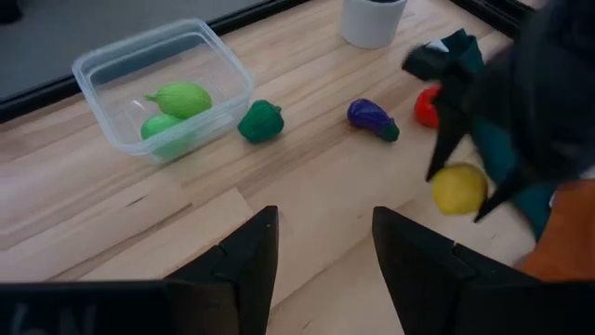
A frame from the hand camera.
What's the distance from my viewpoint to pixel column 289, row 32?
20.1 inches
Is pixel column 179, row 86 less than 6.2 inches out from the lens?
no
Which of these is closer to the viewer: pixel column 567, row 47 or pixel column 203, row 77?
pixel column 567, row 47
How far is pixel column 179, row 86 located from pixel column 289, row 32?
9.1 inches
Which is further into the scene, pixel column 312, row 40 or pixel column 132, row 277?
pixel column 312, row 40
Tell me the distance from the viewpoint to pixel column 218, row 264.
2.5 inches
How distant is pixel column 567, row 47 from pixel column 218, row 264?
7.9 inches
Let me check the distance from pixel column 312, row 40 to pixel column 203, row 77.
7.5 inches
